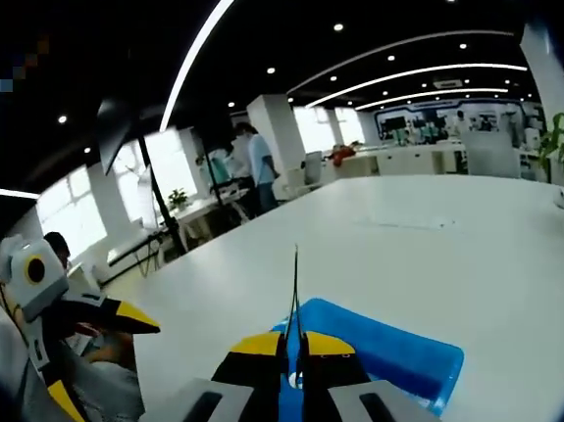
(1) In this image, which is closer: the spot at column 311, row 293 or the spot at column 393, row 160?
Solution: The nearer one is the spot at column 311, row 293.
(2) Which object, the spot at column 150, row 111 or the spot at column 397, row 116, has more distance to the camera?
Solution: Looks like the spot at column 397, row 116.
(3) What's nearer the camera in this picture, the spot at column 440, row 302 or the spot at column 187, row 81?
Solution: Going with the spot at column 440, row 302.
